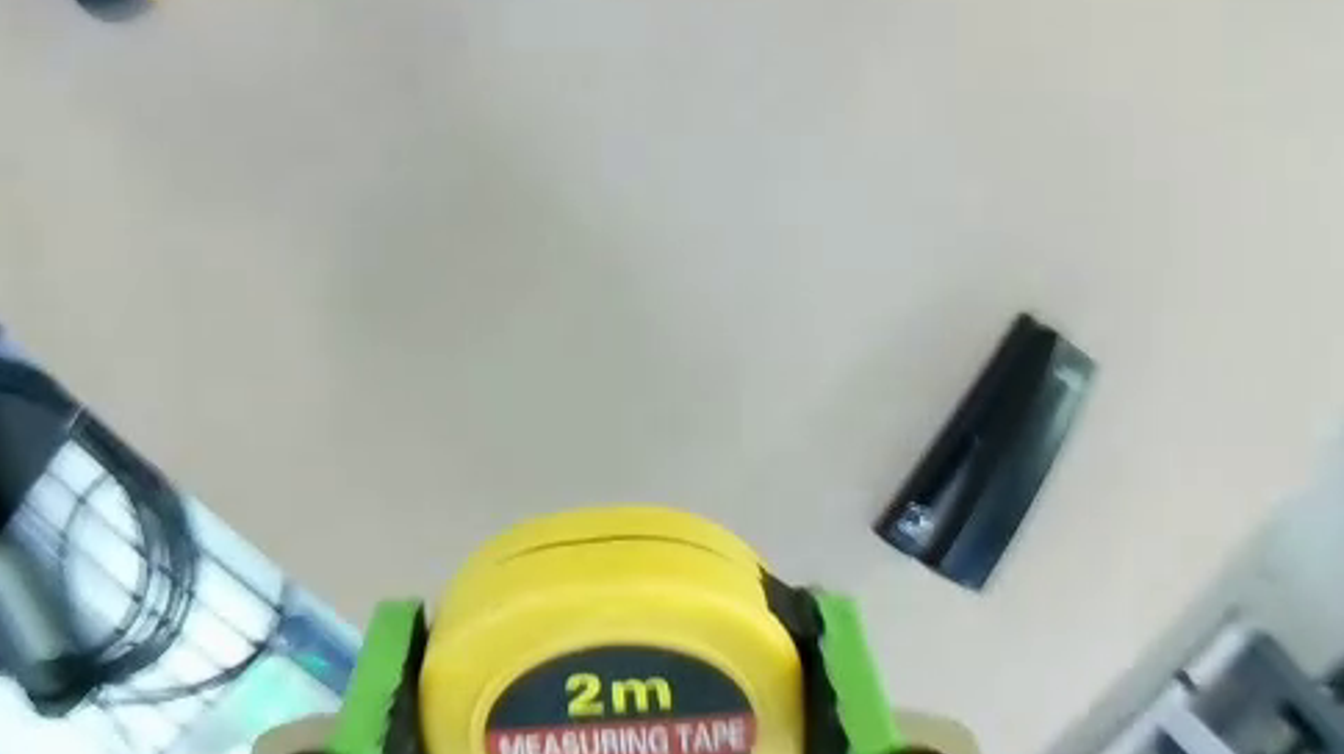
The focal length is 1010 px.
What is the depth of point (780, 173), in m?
0.390
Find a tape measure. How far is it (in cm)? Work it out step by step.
Position in the image: (611, 699)
Edges: (418, 698), (799, 663)
Size in the image = sqrt((799 - 418)^2 + (698 - 663)^2) = 383 px
Real size ≈ 5.0 cm
Depth = focal length * real size / size in the image = 1010 * 5.0 / 383 = 13.2 cm
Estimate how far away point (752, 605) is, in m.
0.124
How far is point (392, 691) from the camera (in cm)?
11.7
